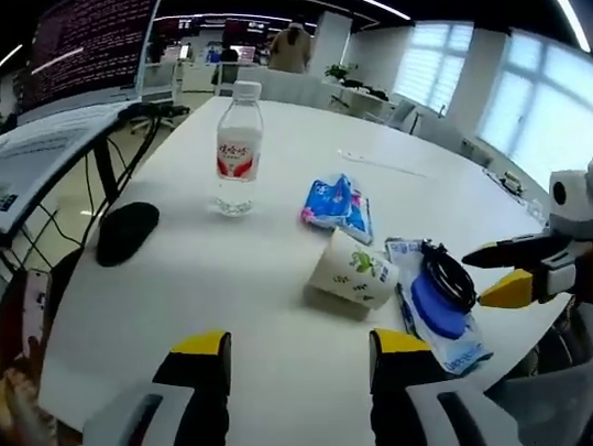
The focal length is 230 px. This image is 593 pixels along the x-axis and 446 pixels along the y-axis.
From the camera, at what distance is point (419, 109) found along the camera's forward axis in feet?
9.683

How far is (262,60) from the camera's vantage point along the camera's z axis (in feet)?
8.952

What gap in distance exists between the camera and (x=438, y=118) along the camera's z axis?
263.7 cm

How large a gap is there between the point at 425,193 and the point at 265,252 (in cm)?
46.3

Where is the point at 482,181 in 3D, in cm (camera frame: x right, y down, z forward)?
(96.8, -23.0, 91.3)

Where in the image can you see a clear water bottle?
(239, 145)

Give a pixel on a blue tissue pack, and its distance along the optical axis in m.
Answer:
(336, 204), 0.366 m

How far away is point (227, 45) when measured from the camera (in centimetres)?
244.6

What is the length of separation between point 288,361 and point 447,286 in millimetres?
230

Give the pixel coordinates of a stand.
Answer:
[30,156]

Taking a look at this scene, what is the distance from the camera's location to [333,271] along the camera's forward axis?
210 millimetres

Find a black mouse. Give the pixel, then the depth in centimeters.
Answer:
(125, 231), 21.9 centimeters

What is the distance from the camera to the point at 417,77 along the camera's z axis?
299.6 centimetres

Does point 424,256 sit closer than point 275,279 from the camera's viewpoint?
No

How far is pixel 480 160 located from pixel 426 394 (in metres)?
2.756

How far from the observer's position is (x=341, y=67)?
3075 millimetres

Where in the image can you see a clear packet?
[459, 349]

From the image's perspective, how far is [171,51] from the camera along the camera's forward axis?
225.0cm

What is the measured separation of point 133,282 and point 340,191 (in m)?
0.333

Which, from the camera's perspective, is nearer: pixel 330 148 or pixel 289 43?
pixel 330 148

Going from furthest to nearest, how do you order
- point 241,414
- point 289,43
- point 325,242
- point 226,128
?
point 289,43, point 325,242, point 226,128, point 241,414

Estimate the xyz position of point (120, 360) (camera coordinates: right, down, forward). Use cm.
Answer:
(-15.7, 11.9, 13.3)

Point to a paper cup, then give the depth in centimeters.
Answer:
[354,274], 20.8 centimeters
